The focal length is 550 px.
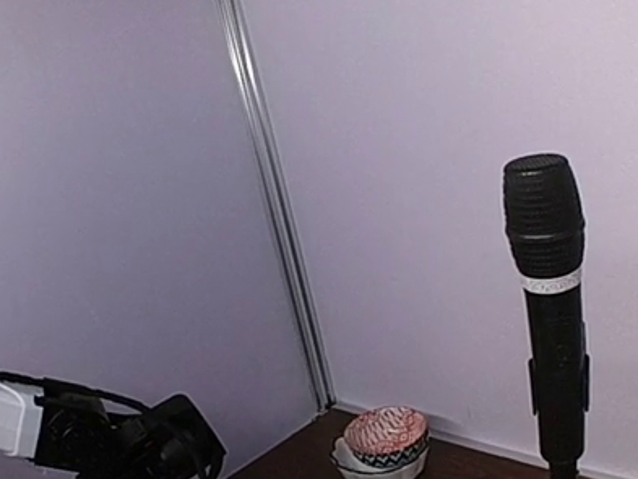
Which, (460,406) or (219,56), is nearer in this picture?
(460,406)

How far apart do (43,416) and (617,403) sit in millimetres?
633

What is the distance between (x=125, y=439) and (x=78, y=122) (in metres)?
0.467

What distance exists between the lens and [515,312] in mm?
678

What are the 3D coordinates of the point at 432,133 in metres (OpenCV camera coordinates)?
(0.146, -0.137, 0.695)

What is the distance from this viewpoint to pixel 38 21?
653mm

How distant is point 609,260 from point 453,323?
0.832ft

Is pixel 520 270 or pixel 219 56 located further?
pixel 219 56

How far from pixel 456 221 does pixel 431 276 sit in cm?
9.8

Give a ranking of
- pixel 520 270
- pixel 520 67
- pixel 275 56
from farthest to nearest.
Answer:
pixel 275 56 > pixel 520 67 > pixel 520 270

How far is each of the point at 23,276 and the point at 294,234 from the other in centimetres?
45.3

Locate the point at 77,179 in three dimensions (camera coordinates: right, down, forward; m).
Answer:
(-0.328, -0.087, 0.702)

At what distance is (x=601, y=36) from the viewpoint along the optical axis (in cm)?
50.5

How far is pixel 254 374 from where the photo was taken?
0.902m

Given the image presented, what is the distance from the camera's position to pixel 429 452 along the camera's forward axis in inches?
29.65

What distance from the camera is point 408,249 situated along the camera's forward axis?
780 millimetres

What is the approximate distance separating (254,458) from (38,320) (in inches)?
17.51

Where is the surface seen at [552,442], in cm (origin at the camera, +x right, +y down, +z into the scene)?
(15.4, 12.9, 32.0)

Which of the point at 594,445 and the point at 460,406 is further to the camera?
the point at 460,406

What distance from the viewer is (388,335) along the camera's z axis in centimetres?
85.3

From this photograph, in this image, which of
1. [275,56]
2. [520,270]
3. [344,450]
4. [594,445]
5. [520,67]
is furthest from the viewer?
[275,56]

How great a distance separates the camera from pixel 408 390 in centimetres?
85.4

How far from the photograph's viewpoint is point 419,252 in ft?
2.516
